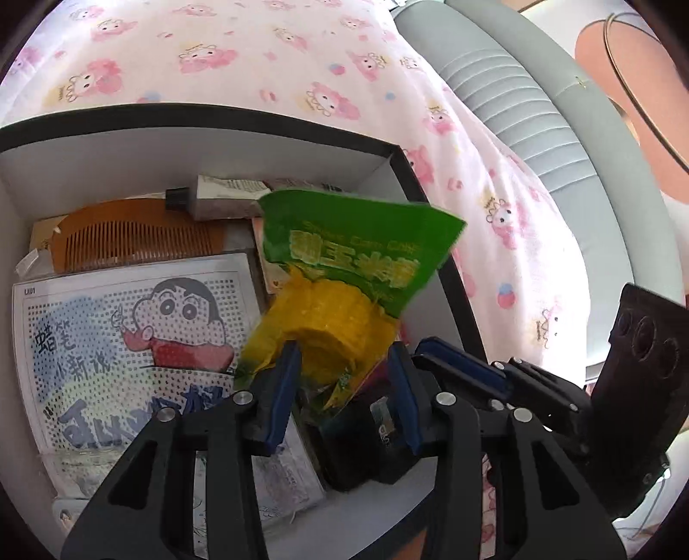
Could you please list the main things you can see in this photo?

Gripper, open box, comb, green and yellow packet, cartoon sheet, pink patterned bedding, padded headboard

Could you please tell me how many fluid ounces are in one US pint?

There are 16 US fluid ounces in one US pint.

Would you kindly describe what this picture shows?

A black robotic gripper reaches into an open box of assorted items resting on a bed.

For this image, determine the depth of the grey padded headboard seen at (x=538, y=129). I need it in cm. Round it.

47

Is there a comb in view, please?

Yes, there is a brown comb in view.

